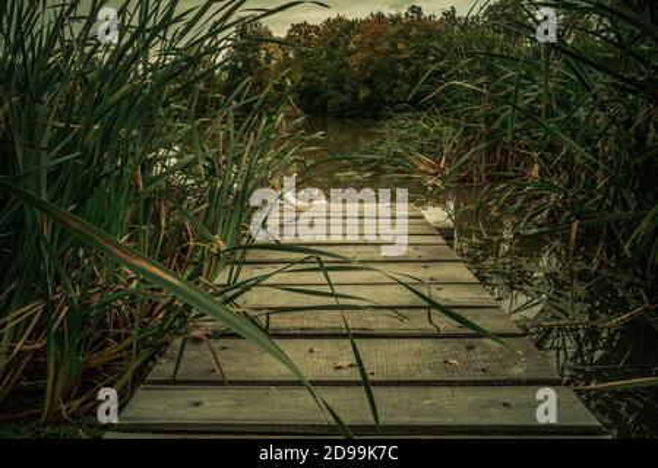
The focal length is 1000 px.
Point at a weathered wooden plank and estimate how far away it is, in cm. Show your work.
Pixel: (331, 436)
Edge pixels: (103, 436), (607, 436)
Apparent size = 607 − 103 = 504 px
Physical size ≈ 101.9 cm
Depth = focal length × physical size ÷ apparent size = 1000 × 101.9 ÷ 504 = 202.2 cm
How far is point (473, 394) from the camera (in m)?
2.20
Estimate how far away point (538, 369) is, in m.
2.32
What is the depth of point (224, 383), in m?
2.27
